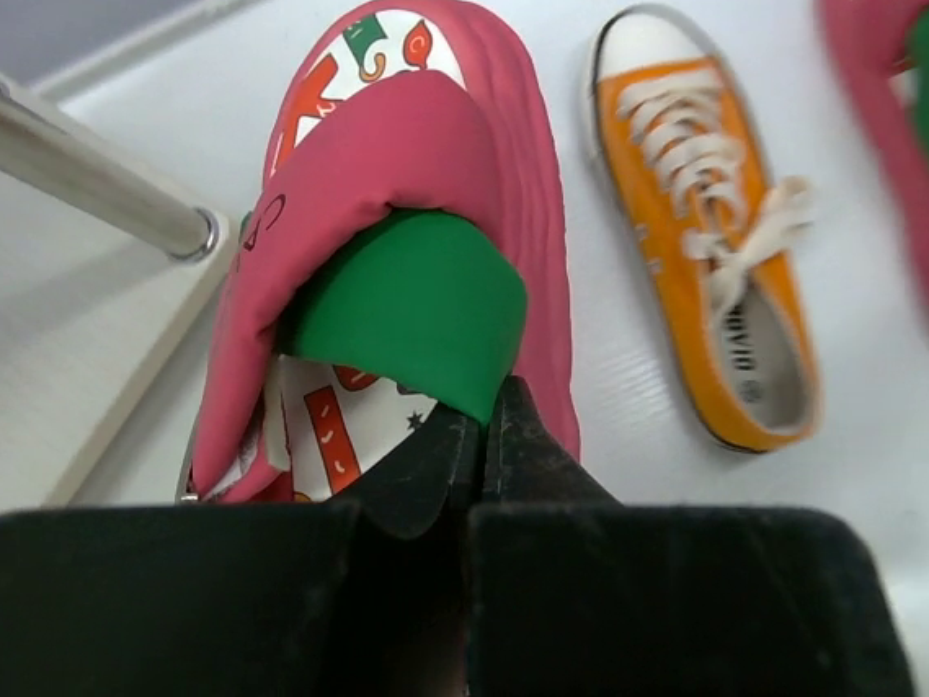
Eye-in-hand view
Q1. I need to know whether the orange sneaker is narrow enough for fingers that open to 5.1 centimeters. Is it?
A1. No.

Q2. Which horizontal direction should the orange sneaker be moved so that it is in the centre of the image, not off to one side?
A2. Left.

